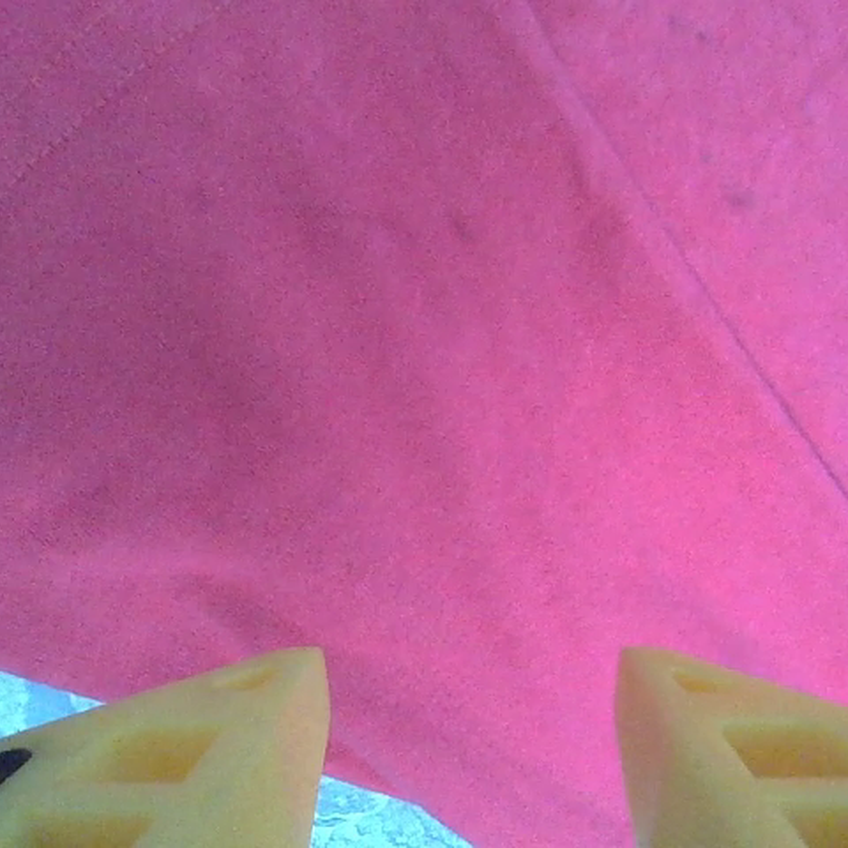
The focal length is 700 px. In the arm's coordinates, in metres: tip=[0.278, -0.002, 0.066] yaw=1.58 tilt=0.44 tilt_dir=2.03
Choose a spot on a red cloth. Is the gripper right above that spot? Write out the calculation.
Red cloth: at (470, 348)
Going straight down, the gripper lands at: (367, 535)
Error right in the image ≈ 0.022 m
Error up in the image ≈ 0.037 m
Image right, in the arm's axes = (cos(yaw), sin(yaw)) = (cos(1.58), sin(1.58)) = (-0.009, 1.000)
Image up, in the arm's axes = (-sin(yaw), cos(yaw)) = (-1.000, -0.009)
Move = error right × image right + error up × image up = 0.022 × (-0.009, 1.000) + 0.037 × (-1.000, -0.009) = (-0.037, 0.022) m
Goal = tip + move = (0.278, -0.002) + (-0.037, 0.022) = (0.241, 0.020) m
Length of the move = √((-0.037)² + 0.022²) = 0.043 m
Lined up (within 0.02 m)? 0.043 ≥ 0.02, so no
